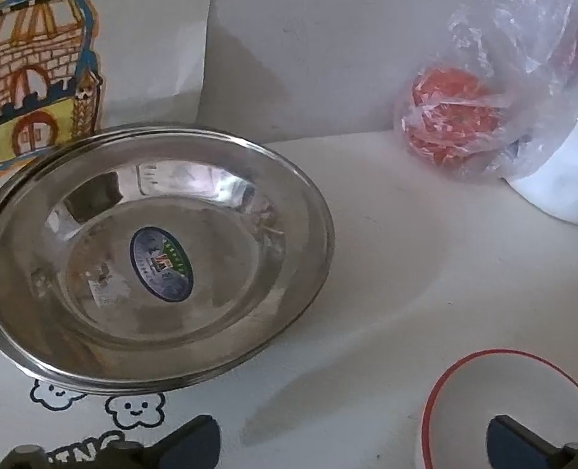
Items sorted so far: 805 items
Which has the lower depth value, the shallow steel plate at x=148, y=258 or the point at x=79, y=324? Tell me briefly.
The point at x=79, y=324.

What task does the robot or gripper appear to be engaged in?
Handling items on a tabletop

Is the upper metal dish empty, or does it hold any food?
The upper metal dish is empty, with only a sticker on its surface.

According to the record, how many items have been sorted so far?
805 items

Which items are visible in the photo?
Shiny metal plates, a white round item with a red rim, a clear plastic bag with something reddish inside, a colourful castle drawing and dark gripper fingers are visible.

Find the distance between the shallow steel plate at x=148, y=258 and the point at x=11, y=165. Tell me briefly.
0.110 m or so.

